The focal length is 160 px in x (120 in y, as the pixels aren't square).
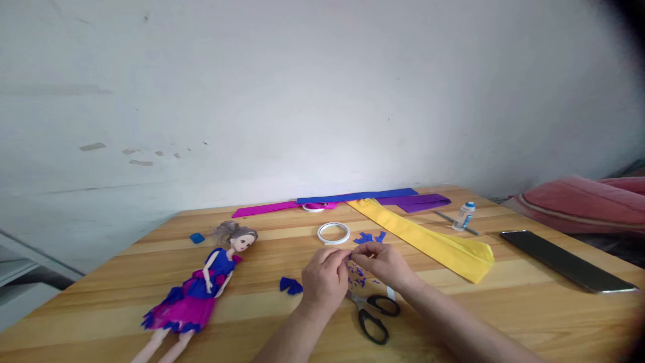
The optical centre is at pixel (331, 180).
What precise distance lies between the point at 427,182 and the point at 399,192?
0.171 metres

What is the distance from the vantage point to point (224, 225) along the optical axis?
44.3 cm

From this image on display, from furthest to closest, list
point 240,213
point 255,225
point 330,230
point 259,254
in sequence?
point 240,213 → point 255,225 → point 330,230 → point 259,254

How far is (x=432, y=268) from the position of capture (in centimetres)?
34.5

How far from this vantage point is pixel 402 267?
0.248 meters

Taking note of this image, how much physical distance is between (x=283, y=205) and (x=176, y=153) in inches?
16.92

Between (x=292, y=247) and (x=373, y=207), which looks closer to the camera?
(x=292, y=247)

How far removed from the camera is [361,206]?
23.07 inches

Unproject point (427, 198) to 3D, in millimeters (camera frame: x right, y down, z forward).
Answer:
(362, 92, 595)

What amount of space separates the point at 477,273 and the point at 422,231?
14.5 cm

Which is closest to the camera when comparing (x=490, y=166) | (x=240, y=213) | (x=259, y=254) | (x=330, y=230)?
(x=259, y=254)

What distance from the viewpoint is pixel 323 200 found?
63.7 centimetres

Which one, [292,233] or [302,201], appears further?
[302,201]

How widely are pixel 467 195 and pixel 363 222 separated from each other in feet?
1.537

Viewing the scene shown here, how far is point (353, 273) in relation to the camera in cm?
34.2

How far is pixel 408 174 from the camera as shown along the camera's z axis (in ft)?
2.299

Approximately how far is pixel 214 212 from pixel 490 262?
85.0 centimetres

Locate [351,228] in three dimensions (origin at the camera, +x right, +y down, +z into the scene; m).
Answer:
(0.061, 0.193, 0.483)

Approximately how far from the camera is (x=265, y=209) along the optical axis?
0.617 meters

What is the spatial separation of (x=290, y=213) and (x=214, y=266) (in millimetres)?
278

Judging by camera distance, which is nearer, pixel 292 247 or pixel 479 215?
pixel 292 247

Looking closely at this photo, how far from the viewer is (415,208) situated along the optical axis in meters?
0.568

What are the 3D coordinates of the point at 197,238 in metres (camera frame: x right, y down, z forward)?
(-0.396, 0.228, 0.470)
